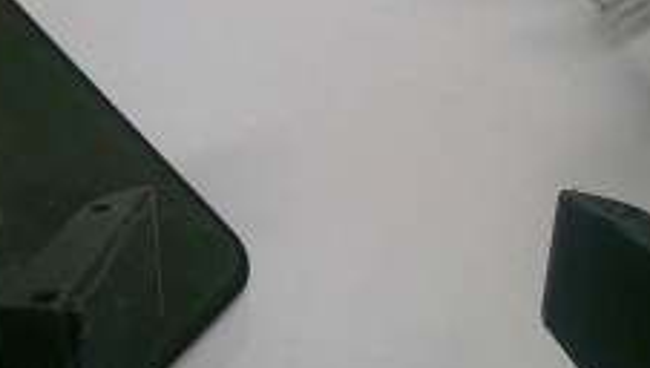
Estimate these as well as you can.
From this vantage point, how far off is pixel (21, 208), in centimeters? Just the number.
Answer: 14
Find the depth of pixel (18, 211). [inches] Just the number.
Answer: 5
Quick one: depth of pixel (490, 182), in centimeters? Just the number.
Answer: 25
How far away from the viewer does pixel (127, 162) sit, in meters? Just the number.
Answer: 0.16
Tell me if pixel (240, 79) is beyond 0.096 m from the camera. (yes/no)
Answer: Yes
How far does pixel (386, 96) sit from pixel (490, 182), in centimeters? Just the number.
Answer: 5
